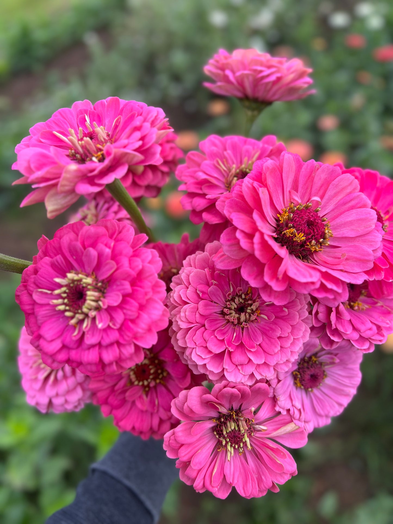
Seen from the camera, the light pink zinnia bloom located at <299, 229> lies at a depth of 12 inches.
Measured from the camera, the flower center disc located at <302, 230> is 12 inches away.
The z-distance from the camera to the green flower stem located at <129, 206> is 13 inches.
Relative to the camera, the dark red flower center located at <79, 297> sits at a depth of 12 inches.
